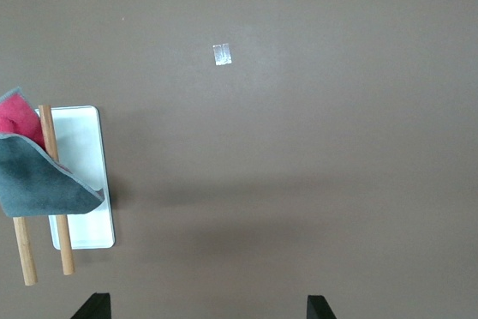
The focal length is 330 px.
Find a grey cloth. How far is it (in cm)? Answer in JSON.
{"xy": [33, 186], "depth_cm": 41.8}
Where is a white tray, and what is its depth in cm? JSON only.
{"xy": [77, 124], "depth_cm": 53.9}
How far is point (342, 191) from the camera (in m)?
0.554
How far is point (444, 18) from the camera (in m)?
0.503
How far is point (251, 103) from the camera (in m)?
0.532
